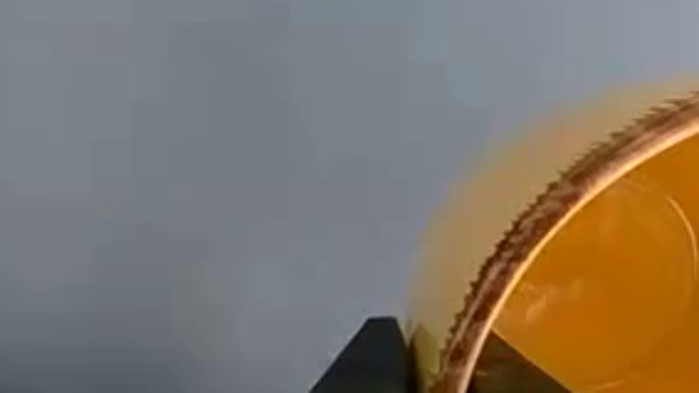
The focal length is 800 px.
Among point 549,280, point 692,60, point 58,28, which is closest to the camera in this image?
point 549,280

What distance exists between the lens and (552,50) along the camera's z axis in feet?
0.849

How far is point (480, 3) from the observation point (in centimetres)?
25.4

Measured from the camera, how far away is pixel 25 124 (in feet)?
0.766

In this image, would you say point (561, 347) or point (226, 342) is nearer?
point (561, 347)

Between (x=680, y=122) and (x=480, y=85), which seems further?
(x=480, y=85)

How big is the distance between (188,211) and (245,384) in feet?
0.187

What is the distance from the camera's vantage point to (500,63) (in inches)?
10.09

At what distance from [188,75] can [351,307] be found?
0.087 metres

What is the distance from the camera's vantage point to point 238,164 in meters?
0.245

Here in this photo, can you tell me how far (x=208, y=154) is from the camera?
0.243m

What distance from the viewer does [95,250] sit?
0.240 metres

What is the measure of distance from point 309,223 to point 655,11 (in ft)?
0.439

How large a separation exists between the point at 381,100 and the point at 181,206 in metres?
0.069

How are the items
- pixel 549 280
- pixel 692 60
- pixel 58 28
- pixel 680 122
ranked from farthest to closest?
pixel 692 60 → pixel 58 28 → pixel 549 280 → pixel 680 122

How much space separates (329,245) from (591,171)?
0.178 metres

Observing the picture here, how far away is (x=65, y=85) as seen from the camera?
235 millimetres

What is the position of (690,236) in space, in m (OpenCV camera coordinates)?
(0.061, 0.007, 0.141)

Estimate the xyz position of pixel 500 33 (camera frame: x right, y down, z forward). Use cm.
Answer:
(4.8, -5.2, 25.6)

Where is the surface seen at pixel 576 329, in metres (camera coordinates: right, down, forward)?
(0.041, 0.024, 0.144)

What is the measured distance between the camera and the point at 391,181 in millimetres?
253

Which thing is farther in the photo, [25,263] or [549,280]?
[25,263]

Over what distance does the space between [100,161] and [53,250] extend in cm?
3.0
